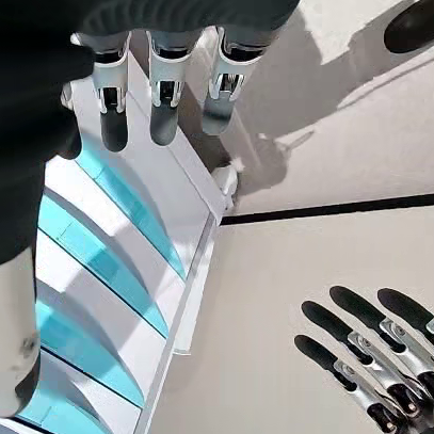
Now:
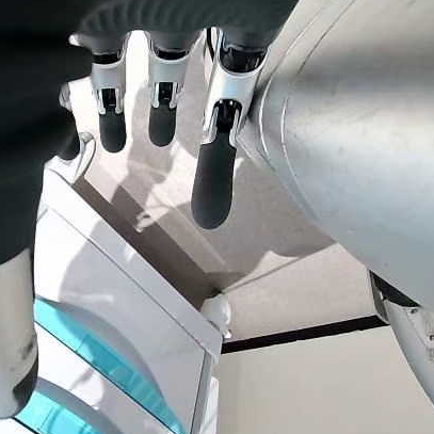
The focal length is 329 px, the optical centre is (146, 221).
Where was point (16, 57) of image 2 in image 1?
on the gripper
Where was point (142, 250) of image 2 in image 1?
hidden
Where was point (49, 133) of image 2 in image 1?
on the gripper
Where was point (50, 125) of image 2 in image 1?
on the gripper
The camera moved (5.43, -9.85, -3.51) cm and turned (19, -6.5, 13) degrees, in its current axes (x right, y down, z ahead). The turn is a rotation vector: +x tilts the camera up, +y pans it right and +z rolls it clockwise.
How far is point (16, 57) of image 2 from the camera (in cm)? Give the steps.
Match in image 1: it moves with the camera, so can't triangulate
Depth by eye ~ 4.6 cm
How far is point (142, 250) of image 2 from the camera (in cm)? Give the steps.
Match in image 1: hidden, so can't triangulate
Depth by eye ~ 92.7 cm
